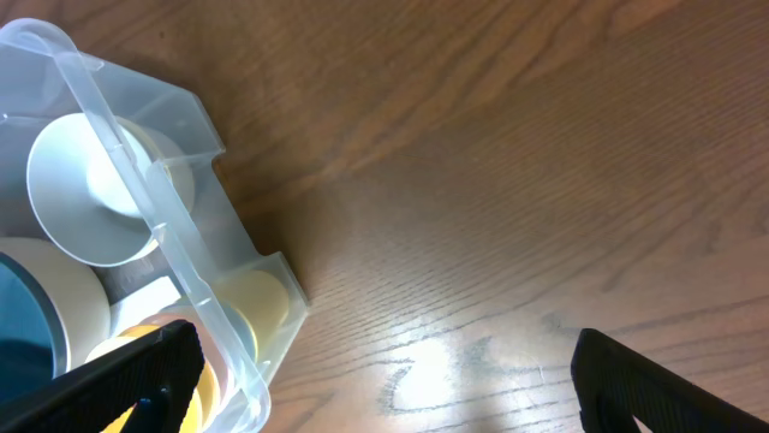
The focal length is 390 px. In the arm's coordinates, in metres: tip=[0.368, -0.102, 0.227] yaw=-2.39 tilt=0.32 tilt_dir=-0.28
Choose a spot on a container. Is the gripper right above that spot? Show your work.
Container: at (67, 72)
Where the gripper would land: (429, 212)
Error right in the picture ~ -0.194 m
Error up in the picture ~ 0.092 m
Picture right, in the arm's axes = (cos(yaw), sin(yaw)) = (cos(-2.39), sin(-2.39)) = (-0.731, -0.683)
Picture up, in the arm's axes = (-sin(yaw), cos(yaw)) = (0.683, -0.731)
Move = error right * picture right + error up * picture up = -0.194 * (-0.731, -0.683) + 0.092 * (0.683, -0.731) = (0.205, 0.065) m
New position = tip + move = (0.368, -0.102) + (0.205, 0.065) = (0.573, -0.037) m
Distance to move = sqrt(0.205**2 + 0.065**2) = 0.215 m
Lined up (within 0.02 m)? 0.215 >= 0.02, so no
